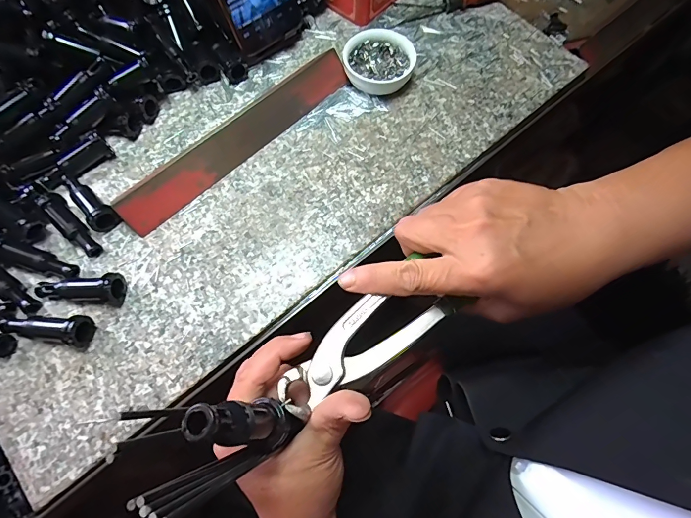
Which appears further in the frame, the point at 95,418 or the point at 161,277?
the point at 161,277

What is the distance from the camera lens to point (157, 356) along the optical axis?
0.305 metres

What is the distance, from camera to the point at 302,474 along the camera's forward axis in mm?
205

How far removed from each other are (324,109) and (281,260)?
0.558 feet

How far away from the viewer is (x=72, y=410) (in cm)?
28.9

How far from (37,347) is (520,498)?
1.183 feet

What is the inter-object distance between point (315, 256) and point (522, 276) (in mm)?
183

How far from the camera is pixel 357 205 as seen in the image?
0.357 m

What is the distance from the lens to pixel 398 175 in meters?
0.369

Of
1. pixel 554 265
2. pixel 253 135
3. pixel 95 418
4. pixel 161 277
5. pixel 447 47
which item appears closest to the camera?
pixel 554 265

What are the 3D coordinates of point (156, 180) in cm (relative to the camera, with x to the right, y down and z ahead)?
(-16.2, -6.8, 33.1)

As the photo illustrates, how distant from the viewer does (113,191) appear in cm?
35.9

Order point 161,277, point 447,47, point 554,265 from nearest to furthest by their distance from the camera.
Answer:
1. point 554,265
2. point 161,277
3. point 447,47

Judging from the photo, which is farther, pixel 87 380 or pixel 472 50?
pixel 472 50

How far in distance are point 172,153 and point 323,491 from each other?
32.4 centimetres

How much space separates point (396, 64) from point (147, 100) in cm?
25.3

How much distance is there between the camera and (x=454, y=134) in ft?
1.275

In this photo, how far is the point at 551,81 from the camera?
0.418 m

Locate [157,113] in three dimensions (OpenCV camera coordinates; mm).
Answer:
(-192, -148, 394)

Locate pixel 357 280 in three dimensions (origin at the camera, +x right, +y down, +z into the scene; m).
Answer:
(0.007, 0.013, 0.225)

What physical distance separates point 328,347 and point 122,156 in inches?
11.88

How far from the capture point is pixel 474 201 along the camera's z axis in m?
0.215

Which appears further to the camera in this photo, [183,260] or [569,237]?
[183,260]
